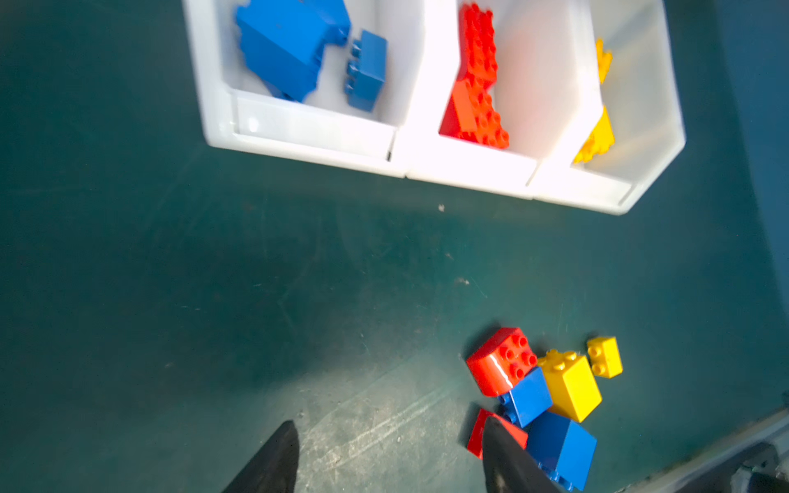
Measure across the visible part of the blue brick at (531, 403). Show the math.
Actual size ≈ 3.1 cm
Edge pixels: (516, 385), (540, 414)
Apparent size = √((540 − 516)² + (414 − 385)²) = 38 px
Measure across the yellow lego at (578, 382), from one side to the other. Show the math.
Actual size ≈ 3.7 cm
Edge pixels: (549, 390), (594, 378)
Apparent size = √((594 − 549)² + (390 − 378)²) = 47 px
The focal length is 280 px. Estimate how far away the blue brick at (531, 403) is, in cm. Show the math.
Depth = focal length × actual size / apparent size = 280 × 3.1 / 38 = 22.8 cm
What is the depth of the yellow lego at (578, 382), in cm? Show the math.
Depth = focal length × actual size / apparent size = 280 × 3.7 / 47 = 22.0 cm
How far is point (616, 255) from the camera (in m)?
0.302
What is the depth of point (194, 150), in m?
0.172
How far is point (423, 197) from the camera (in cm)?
22.5
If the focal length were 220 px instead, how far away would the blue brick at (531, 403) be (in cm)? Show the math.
Depth = focal length × actual size / apparent size = 220 × 3.1 / 38 = 17.9 cm
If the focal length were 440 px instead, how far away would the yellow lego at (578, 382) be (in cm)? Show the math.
Depth = focal length × actual size / apparent size = 440 × 3.7 / 47 = 34.6 cm
